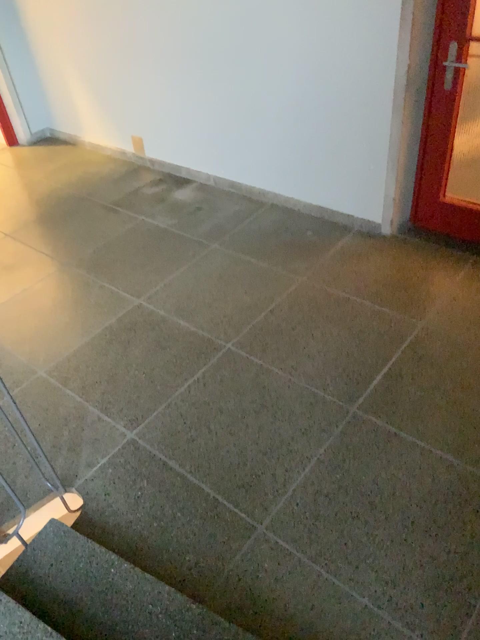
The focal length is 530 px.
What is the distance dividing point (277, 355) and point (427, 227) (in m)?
1.37

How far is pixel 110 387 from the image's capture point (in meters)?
2.60

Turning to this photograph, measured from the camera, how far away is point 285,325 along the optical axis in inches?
111

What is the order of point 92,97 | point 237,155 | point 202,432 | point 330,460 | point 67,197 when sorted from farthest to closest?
point 92,97 > point 67,197 > point 237,155 > point 202,432 > point 330,460

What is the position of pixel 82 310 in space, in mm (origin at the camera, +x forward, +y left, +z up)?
(3094, 908, 18)

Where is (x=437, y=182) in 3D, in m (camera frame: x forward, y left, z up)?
(3.10, -1.15, 0.76)

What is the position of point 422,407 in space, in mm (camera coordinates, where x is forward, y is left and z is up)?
(2309, -796, -409)

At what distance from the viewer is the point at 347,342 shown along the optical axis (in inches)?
105

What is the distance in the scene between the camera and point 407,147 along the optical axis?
301 centimetres

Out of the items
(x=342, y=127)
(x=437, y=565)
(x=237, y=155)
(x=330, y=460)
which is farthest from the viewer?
(x=237, y=155)

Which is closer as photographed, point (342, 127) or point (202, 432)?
point (202, 432)

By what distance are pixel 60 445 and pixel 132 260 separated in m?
1.43

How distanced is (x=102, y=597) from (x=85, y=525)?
39cm

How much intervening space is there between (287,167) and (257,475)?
2173mm

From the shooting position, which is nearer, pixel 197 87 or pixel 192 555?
pixel 192 555

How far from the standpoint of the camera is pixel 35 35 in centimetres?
459

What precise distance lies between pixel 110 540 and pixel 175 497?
0.93ft

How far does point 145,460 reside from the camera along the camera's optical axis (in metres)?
2.26

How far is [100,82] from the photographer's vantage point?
14.2 ft

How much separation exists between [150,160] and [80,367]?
7.63ft

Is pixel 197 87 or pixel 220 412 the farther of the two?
pixel 197 87

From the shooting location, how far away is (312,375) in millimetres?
2523

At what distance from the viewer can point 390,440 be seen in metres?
2.20
